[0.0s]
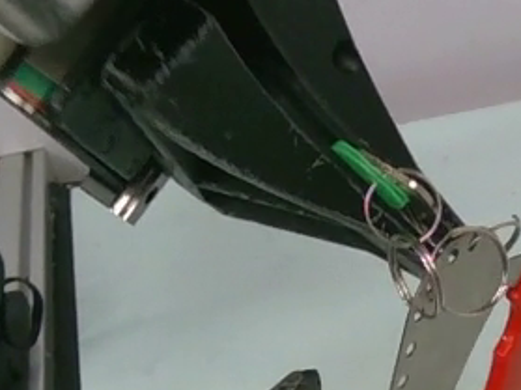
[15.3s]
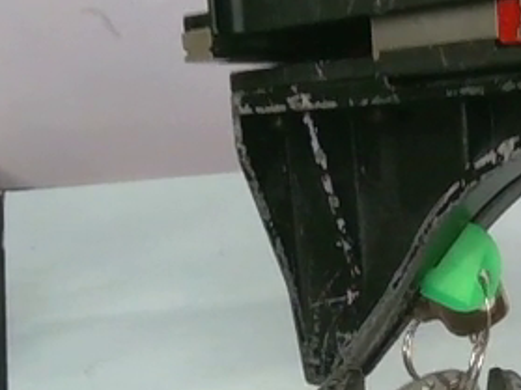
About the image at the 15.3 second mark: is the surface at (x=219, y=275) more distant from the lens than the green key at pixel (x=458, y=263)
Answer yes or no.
Yes
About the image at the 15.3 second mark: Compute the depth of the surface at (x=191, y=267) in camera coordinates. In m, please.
0.623
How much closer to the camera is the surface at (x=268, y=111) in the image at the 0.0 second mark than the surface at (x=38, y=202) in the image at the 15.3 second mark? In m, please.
0.528
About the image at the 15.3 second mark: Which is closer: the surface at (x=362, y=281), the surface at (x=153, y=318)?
surface at (x=362, y=281)
